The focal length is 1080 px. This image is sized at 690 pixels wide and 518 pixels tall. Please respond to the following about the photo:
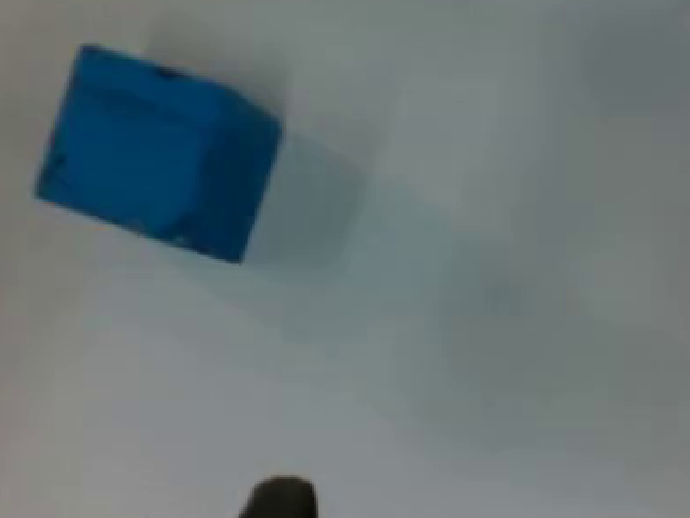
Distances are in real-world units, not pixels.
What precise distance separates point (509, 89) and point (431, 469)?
4.75 inches

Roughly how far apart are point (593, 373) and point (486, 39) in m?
0.109

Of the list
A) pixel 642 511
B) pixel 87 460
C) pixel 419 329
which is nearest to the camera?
pixel 642 511

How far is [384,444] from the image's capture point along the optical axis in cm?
33.8

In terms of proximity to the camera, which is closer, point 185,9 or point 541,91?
point 541,91

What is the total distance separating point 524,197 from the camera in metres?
0.333

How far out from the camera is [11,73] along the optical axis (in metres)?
0.385

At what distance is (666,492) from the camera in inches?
12.36

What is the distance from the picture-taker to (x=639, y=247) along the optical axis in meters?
0.322

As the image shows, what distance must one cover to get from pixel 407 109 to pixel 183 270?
0.300 feet

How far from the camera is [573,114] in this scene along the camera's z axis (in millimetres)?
331

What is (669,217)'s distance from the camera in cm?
32.1

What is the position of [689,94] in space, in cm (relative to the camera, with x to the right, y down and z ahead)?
(10.3, -4.9, 32.3)

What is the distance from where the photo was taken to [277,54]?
0.359 metres

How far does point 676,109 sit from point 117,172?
0.166 meters

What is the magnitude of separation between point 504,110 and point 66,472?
18.8 centimetres

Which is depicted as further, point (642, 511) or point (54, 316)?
point (54, 316)

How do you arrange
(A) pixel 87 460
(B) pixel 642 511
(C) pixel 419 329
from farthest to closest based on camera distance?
(A) pixel 87 460, (C) pixel 419 329, (B) pixel 642 511

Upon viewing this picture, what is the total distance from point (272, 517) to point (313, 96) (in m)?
0.261

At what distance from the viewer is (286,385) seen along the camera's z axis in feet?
1.141

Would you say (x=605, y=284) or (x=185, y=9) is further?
(x=185, y=9)

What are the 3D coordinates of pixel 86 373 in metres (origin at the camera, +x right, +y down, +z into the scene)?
(-0.087, 0.039, 0.367)

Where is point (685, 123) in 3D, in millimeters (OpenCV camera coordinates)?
(102, -41, 322)
